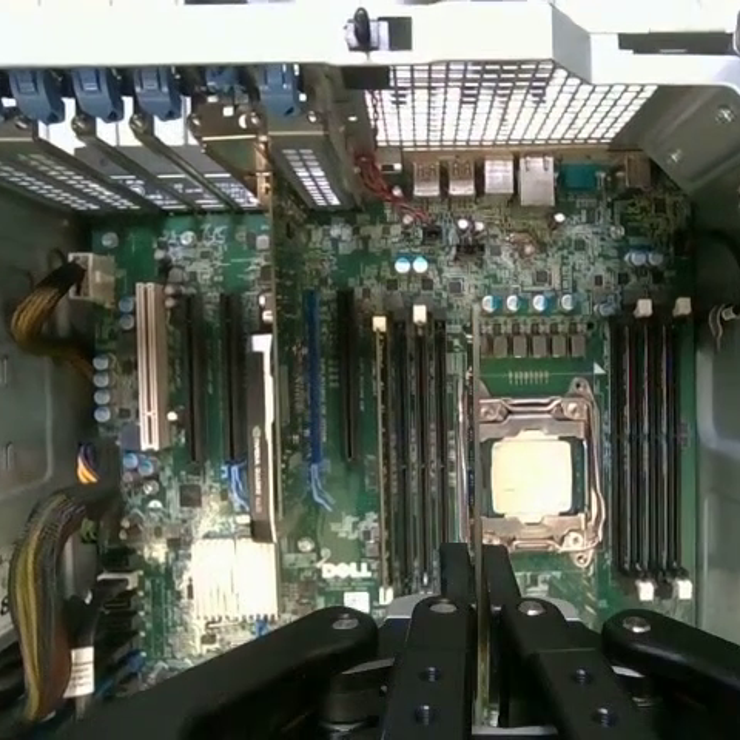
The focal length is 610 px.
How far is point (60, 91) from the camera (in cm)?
20.4
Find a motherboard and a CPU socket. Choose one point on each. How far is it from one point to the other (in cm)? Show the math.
Motherboard: pixel (338, 393), depth ≈ 32.4 cm
CPU socket: pixel (540, 443), depth ≈ 32.0 cm
Gap across the image ≈ 11.0 cm
Depth gap = 32.4 − 32.0 = 0.4 cm
Distance = √(gap across the image² + depth gap²) = √(11.0² + 0.4²) = 11.0 cm
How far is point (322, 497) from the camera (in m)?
0.323
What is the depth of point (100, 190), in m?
0.275
